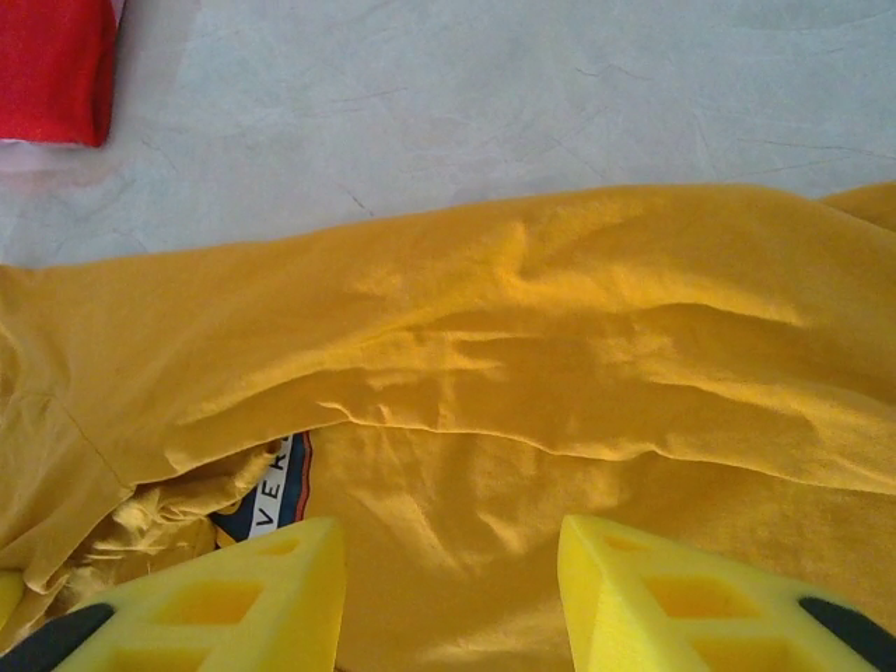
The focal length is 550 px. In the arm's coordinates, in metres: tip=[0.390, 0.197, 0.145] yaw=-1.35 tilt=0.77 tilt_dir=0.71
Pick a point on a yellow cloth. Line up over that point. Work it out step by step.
Yellow cloth: pixel (560, 350)
Spot straight below the gripper: (590, 491)
Error right in the image ≈ -0.008 m
Error up in the image ≈ 0.054 m
Image right, in the arm's axes = (cos(yaw), sin(yaw)) = (cos(-1.35), sin(-1.35)) = (0.219, -0.976)
Image up, in the arm's axes = (-sin(yaw), cos(yaw)) = (0.976, 0.219)
Move = error right · image right + error up · image up = -0.008 · (0.219, -0.976) + 0.054 · (0.976, 0.219) = (0.051, 0.020) m
Goal = tip + move = (0.390, 0.197) + (0.051, 0.020) = (0.441, 0.217) m
Distance to move = √(0.051² + 0.020²) = 0.055 m
Lined up before the move (within 0.02 m)? 0.055 ≥ 0.02, so no
